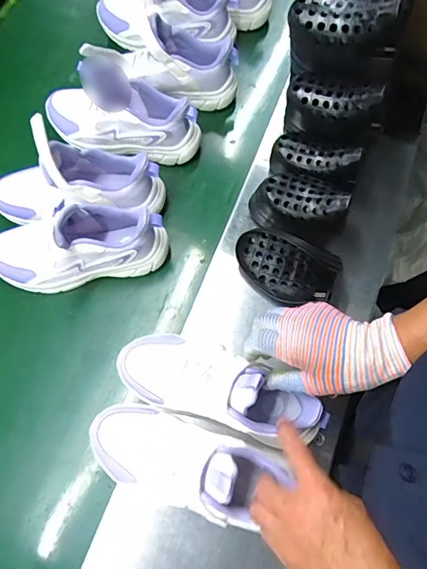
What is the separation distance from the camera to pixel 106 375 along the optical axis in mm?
605

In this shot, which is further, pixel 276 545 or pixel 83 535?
pixel 83 535

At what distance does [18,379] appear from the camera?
2.002ft

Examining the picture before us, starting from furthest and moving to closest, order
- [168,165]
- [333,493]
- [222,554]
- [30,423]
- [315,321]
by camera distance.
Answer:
[168,165], [30,423], [222,554], [315,321], [333,493]

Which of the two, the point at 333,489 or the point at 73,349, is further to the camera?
the point at 73,349

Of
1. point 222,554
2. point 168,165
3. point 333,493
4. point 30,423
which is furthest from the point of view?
point 168,165

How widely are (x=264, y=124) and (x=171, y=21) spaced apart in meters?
0.234

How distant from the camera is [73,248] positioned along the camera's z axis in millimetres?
576

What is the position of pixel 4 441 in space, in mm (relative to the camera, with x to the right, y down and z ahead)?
(-271, 204, 587)

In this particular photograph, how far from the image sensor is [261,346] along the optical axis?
0.439 metres

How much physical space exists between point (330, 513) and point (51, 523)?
1.197 ft

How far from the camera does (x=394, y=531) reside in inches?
12.84

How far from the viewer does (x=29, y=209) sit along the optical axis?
0.647 metres

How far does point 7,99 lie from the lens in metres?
0.774

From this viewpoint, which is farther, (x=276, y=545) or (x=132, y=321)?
(x=132, y=321)

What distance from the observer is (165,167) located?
713 mm

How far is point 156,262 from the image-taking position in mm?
641

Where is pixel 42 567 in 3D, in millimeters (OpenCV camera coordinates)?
(-202, 335, 538)

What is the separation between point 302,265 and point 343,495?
30.7 cm

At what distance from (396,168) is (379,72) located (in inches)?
7.85

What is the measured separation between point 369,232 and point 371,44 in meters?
0.254

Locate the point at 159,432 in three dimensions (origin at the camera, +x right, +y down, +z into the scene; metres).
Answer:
(-0.062, 0.171, 0.517)

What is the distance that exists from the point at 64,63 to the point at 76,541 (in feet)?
2.506
